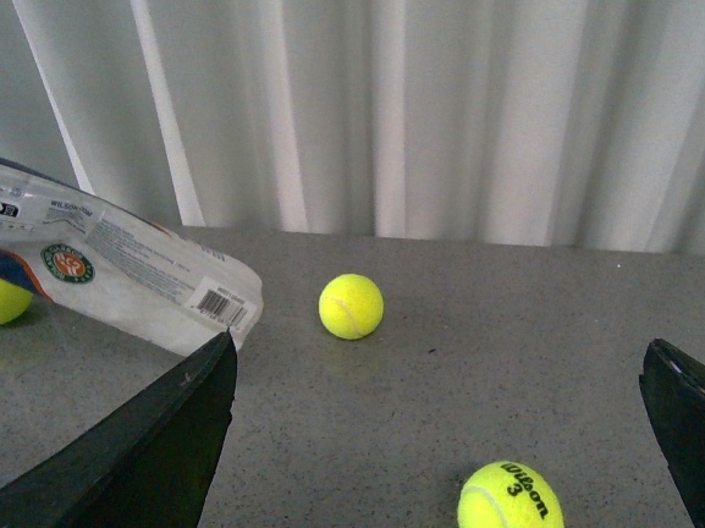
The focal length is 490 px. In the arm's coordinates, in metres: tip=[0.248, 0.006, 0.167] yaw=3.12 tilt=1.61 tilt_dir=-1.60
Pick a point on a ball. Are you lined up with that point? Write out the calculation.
Ball: at (351, 298)
Going straight down, the gripper lands: below the picture
Error right in the picture ~ -0.055 m
Error up in the picture ~ 0.333 m
Picture right, in the arm's axes = (cos(yaw), sin(yaw)) = (cos(3.12), sin(3.12)) = (-1.000, 0.022)
Picture up, in the arm's axes = (-sin(yaw), cos(yaw)) = (-0.022, -1.000)
Move = error right * picture right + error up * picture up = -0.055 * (-1.000, 0.022) + 0.333 * (-0.022, -1.000) = (0.048, -0.334) m
Target = tip + move = (0.248, 0.006) + (0.048, -0.334) = (0.296, -0.328) m
Length of the move = sqrt(0.048**2 + (-0.334)**2) = 0.337 m
Lined up (within 0.02 m)? 0.337 >= 0.02, so no
